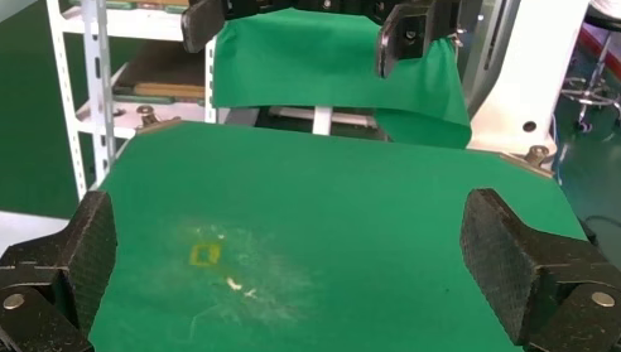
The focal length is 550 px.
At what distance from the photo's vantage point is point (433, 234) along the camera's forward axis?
2.257 feet

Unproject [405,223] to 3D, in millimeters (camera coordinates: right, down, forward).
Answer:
(115, 59, 696)

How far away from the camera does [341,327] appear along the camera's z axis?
546 millimetres

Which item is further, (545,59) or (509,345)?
(545,59)

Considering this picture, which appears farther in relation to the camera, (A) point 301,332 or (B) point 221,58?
(B) point 221,58

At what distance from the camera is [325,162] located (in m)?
0.790

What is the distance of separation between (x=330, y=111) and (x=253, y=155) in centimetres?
93.0

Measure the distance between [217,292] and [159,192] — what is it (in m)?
0.183

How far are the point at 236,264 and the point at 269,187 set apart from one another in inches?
5.99

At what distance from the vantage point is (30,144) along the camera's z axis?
218.9 cm

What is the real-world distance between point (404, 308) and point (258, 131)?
37.3cm

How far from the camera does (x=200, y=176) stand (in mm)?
723

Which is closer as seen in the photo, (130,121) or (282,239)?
(282,239)

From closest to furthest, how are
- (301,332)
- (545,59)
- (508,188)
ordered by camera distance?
(301,332)
(508,188)
(545,59)

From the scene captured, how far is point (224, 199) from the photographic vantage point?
2.249ft

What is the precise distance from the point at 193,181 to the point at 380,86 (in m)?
0.933

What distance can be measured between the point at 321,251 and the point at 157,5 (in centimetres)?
129.7

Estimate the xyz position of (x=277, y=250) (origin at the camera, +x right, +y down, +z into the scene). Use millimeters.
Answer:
(-40, 84, 623)

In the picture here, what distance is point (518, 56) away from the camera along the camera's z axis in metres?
1.956

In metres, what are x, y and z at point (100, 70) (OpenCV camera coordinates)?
(-0.254, -0.128, 0.638)

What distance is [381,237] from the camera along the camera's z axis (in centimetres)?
66.8

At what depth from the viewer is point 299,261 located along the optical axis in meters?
0.613

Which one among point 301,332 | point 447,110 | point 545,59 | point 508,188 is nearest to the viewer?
point 301,332
